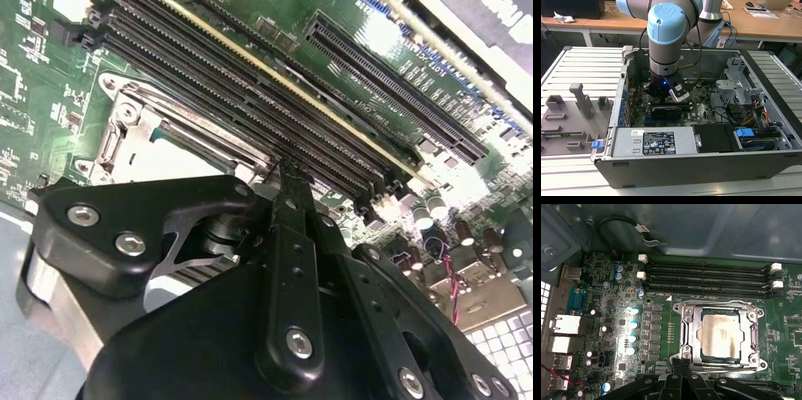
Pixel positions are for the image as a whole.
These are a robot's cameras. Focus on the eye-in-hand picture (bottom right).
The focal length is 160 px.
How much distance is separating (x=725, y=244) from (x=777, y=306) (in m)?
0.093

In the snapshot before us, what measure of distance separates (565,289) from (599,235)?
6.5 centimetres

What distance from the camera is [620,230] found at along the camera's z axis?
15.5 cm

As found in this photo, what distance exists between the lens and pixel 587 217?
13.7cm

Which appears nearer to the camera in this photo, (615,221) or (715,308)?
(615,221)

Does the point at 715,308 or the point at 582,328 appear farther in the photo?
the point at 715,308

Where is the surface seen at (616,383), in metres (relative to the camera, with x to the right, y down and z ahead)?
(-0.055, 0.081, 0.164)

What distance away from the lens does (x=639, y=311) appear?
176 mm

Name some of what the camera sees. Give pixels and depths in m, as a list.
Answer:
- cpu cover (753, 334): 0.171 m
- green motherboard (611, 339): 0.173 m

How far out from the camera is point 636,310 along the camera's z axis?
0.560ft

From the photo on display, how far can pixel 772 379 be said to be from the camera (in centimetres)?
16.8

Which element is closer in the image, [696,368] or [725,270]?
[696,368]

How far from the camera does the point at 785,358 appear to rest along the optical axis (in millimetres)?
172

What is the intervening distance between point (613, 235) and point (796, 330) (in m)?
0.221

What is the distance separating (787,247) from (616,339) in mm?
205

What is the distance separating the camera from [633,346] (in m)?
0.170

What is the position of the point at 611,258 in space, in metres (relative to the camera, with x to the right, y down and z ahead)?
(-0.070, -0.053, 0.190)

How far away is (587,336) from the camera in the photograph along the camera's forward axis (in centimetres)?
17.2
